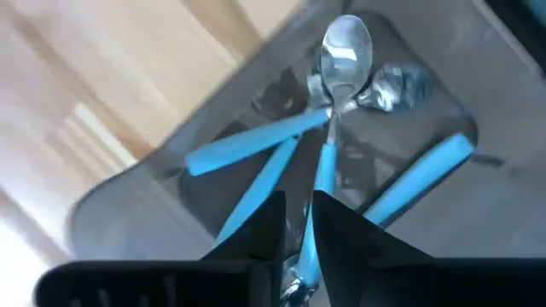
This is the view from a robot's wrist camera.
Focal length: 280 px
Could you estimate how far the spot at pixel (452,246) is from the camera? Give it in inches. 6.8
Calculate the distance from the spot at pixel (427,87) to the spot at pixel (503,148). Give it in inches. 2.4
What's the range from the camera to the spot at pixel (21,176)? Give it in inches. 7.4
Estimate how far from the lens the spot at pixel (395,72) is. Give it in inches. 6.4
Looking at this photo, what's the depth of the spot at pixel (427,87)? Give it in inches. 6.5
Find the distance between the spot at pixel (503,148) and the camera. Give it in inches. 6.5
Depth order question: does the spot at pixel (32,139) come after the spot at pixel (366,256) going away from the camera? yes
